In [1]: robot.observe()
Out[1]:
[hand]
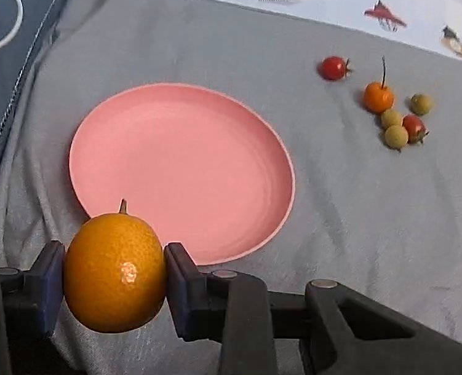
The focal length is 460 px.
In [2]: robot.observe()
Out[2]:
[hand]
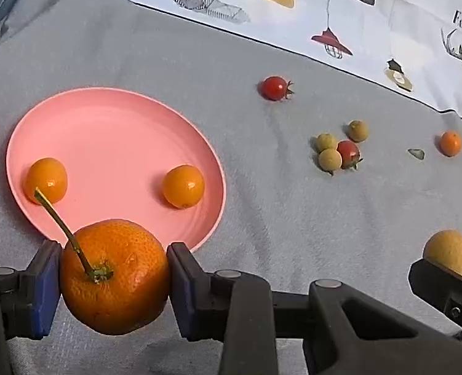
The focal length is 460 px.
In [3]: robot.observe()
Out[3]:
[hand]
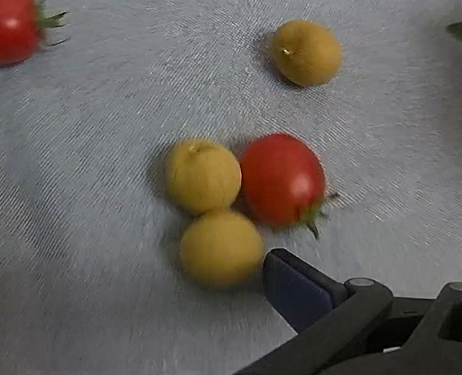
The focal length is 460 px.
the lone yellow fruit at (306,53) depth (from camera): 18 cm
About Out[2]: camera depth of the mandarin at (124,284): 13 cm
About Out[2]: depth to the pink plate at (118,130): 44 cm
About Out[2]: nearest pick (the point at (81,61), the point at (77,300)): the point at (77,300)
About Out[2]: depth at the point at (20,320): 9 cm
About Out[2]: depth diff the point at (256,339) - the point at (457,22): -77 cm
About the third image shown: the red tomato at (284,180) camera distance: 16 cm
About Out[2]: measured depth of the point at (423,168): 63 cm
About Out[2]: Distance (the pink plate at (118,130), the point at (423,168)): 44 cm
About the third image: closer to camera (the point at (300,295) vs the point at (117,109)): the point at (300,295)
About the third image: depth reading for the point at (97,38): 18 cm
